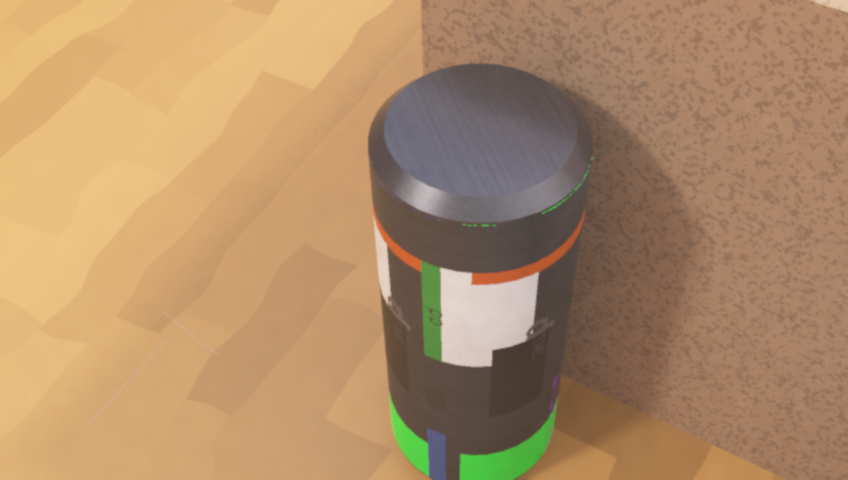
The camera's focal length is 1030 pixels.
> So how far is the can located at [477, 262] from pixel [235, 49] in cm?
27.0 centimeters
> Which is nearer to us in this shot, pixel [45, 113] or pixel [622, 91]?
pixel [622, 91]
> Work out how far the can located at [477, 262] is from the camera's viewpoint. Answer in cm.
23.7 centimeters
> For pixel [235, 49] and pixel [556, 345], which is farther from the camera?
pixel [235, 49]
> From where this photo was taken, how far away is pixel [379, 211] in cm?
24.6 centimeters
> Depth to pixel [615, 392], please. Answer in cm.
34.4 centimeters
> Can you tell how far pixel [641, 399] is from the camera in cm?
33.9 centimeters
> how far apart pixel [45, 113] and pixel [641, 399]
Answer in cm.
27.9 centimeters
